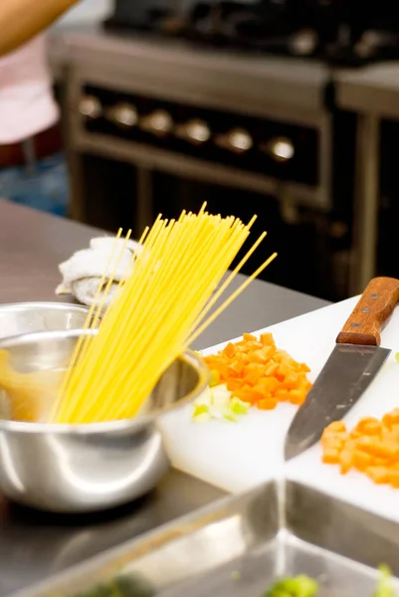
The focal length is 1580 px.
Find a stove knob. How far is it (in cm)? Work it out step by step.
Position in the image: (235, 140)
Edge pixels: (215, 139), (253, 142)
Apparent size = √((253 - 215)² + (142 - 139)²) = 38 px
True size ≈ 7.6 cm
Distance = focal length × true size / apparent size = 1580 × 7.6 / 38 = 316.0 cm
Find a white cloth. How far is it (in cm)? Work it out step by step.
Position in the image: (95, 269)
Edge pixels: (57, 294), (137, 243)
Apparent size = √((137 - 57)² + (294 - 243)²) = 95 px
True size ≈ 10.7 cm
Distance = focal length × true size / apparent size = 1580 × 10.7 / 95 = 178.0 cm
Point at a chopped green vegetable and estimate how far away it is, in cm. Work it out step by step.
Position in the image: (219, 405)
Edge pixels: (193, 405), (250, 405)
Apparent size = 250 - 193 = 57 px
True size ≈ 5.5 cm
Distance = focal length × true size / apparent size = 1580 × 5.5 / 57 = 152.5 cm
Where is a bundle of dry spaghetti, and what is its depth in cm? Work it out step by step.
Position in the image: (153, 314)
Edge pixels: (70, 422), (229, 217)
Apparent size = √((229 - 70)² + (422 - 217)²) = 259 px
True size ≈ 22.9 cm
Distance = focal length × true size / apparent size = 1580 × 22.9 / 259 = 139.7 cm
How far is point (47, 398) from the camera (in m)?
1.466
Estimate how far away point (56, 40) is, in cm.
361.6
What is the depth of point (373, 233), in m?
2.942
